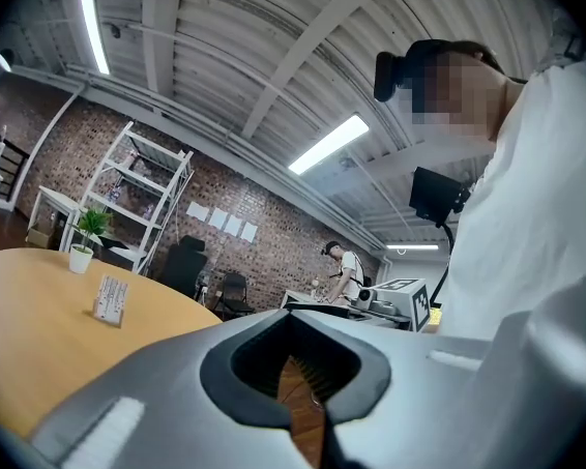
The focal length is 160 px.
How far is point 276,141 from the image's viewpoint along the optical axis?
8.500 feet

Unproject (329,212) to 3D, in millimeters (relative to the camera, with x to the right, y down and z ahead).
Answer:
(896, -529, 3721)

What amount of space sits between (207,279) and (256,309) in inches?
47.18

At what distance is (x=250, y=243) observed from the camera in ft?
9.879

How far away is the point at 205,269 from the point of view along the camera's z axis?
2520 millimetres

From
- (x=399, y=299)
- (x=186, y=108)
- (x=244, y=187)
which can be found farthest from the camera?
(x=244, y=187)

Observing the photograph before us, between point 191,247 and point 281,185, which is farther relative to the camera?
point 281,185

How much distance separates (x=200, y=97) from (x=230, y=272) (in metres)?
3.259

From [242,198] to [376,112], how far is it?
2.615 metres

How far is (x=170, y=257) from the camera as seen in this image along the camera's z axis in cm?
181.3

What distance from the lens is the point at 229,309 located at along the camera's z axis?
2.298 meters

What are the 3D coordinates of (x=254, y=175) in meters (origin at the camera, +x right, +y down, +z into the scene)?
(-0.783, -1.200, 2.983)

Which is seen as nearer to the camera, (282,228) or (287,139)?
(287,139)

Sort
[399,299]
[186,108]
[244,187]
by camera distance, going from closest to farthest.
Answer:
[399,299] → [186,108] → [244,187]

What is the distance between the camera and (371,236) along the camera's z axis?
14.102ft

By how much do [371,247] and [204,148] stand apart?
5333 mm

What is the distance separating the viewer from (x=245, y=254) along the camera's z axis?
2.967 m

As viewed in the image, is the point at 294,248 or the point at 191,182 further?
the point at 294,248

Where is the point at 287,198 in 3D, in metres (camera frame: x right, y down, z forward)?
(-0.124, -0.807, 3.397)

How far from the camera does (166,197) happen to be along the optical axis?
61.84 inches

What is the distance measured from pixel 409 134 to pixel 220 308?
13.538 feet

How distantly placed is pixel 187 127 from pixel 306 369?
363.6 cm

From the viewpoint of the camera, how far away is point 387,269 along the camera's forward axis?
15.896ft
